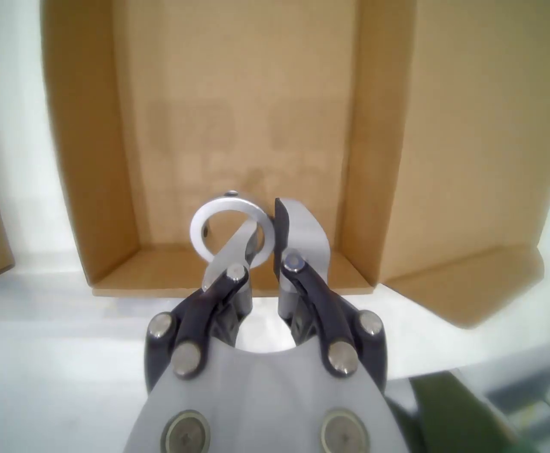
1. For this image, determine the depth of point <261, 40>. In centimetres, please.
16.0cm
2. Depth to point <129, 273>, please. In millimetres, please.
164mm
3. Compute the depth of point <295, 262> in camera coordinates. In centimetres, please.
8.7cm
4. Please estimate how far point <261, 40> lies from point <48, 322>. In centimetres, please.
37.3cm
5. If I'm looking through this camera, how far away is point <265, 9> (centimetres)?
15.4cm
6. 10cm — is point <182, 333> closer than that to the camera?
yes
